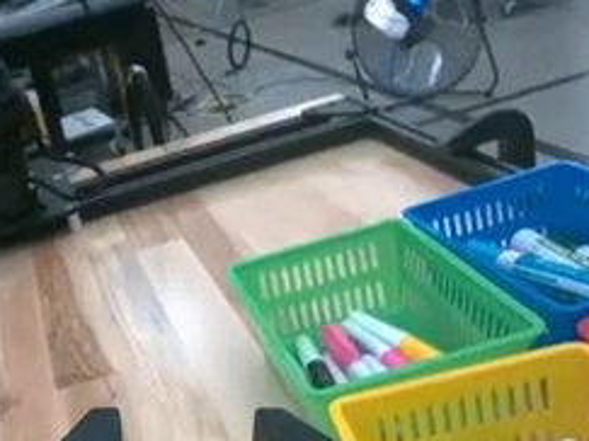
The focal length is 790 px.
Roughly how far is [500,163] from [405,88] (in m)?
2.973

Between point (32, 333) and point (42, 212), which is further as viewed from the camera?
point (42, 212)

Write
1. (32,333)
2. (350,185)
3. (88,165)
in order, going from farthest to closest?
(88,165) → (350,185) → (32,333)

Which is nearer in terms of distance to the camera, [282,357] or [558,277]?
[282,357]

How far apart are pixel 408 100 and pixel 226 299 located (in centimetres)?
307.3

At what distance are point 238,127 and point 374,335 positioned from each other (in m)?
0.480

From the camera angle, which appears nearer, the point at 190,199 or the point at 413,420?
the point at 413,420

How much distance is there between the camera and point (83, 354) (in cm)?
51.8

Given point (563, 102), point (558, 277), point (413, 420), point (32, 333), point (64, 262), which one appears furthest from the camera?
point (563, 102)

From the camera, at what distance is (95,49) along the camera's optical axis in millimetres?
1192

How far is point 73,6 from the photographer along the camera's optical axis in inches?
46.52

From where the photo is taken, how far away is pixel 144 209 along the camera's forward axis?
2.460ft

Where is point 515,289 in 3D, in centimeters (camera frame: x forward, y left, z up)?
(45.1, -11.3, -3.8)

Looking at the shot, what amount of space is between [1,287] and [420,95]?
3.089 metres

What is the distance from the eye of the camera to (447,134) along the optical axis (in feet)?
2.481

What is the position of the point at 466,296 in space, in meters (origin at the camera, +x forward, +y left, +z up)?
(0.440, -0.087, -0.041)

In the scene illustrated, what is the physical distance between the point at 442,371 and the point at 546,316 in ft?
0.202

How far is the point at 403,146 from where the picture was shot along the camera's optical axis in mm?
782

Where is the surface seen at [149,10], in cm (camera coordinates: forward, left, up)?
(121.8, 22.4, 32.1)

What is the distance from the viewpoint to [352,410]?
34.0 cm

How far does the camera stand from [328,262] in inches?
19.60

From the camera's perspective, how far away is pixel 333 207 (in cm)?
68.4

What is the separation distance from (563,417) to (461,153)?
371 mm
